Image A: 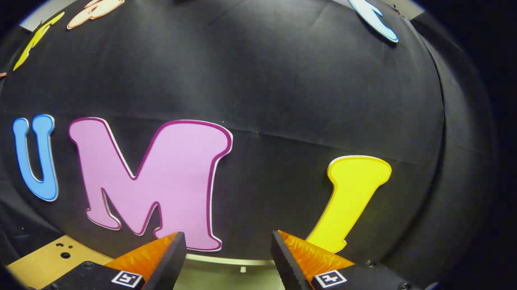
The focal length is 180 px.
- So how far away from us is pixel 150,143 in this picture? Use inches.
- Around 9.7 inches.
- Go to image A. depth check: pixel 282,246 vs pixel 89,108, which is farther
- pixel 89,108
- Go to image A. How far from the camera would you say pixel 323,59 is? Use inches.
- The camera is 10.6 inches from pixel 323,59.
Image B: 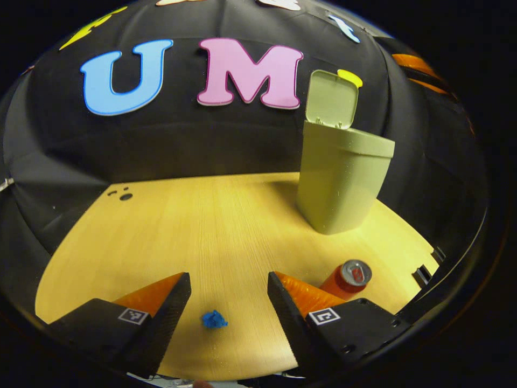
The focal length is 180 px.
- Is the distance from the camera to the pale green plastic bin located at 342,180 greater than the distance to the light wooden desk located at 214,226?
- no
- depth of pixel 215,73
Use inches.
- Its depth is about 14.9 inches.
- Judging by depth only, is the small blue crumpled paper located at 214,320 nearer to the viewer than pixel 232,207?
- yes
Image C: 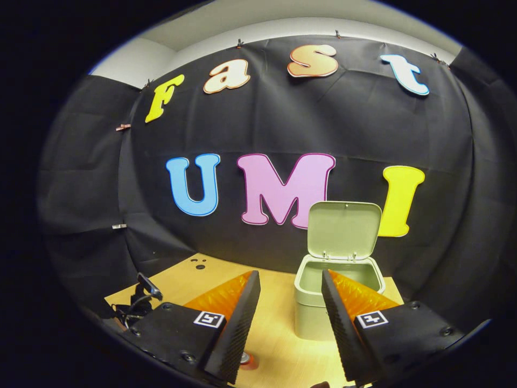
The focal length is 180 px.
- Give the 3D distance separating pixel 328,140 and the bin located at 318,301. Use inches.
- My estimate is 20.1 inches.
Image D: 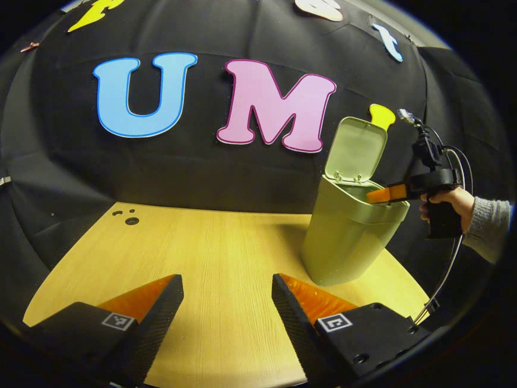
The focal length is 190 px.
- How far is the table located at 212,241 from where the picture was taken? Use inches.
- Somewhere near 22.3 inches.
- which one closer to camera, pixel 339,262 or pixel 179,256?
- Pixel 339,262, by the look of it.
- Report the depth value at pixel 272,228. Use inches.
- About 27.3 inches from the camera.
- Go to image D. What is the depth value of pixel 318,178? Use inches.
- The camera is 26.5 inches from pixel 318,178.
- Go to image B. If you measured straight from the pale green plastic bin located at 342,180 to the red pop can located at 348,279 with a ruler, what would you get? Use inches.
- About 9.1 inches, straight-line.
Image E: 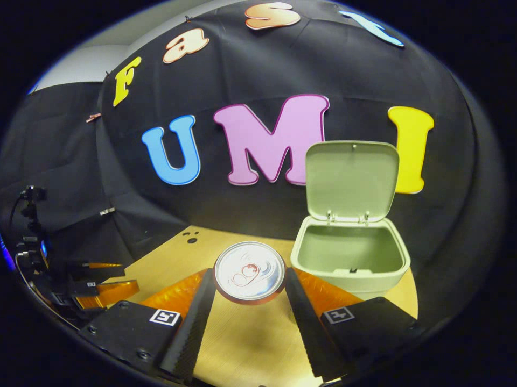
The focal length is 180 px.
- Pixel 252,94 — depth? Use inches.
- Depth: 16.5 inches.
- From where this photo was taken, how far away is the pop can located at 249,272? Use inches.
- Maybe 4.7 inches.
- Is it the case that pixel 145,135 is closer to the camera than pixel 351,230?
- no
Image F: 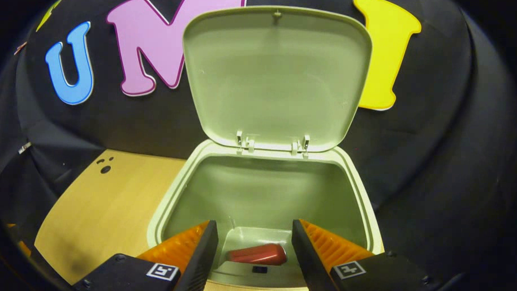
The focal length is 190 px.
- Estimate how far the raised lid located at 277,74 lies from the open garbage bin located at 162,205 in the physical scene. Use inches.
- Close to 7.3 inches.
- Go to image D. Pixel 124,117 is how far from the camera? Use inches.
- I'd say 15.5 inches.
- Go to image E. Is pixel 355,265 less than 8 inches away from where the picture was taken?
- no
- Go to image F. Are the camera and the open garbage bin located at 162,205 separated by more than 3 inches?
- yes
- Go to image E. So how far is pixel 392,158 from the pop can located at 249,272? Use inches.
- My estimate is 12.5 inches.
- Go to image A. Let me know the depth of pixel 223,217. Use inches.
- About 11.2 inches from the camera.
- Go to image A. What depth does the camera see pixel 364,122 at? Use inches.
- Around 11.4 inches.
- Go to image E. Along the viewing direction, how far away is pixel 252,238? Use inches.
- 29.7 inches, roughly.
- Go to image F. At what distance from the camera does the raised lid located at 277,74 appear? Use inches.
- I'd estimate 6.7 inches.
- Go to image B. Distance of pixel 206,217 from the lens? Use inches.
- 17.4 inches.
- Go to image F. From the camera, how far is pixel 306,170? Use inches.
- Pixel 306,170 sits about 10.2 inches away.
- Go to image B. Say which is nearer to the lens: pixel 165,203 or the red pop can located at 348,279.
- The red pop can located at 348,279 is closer.
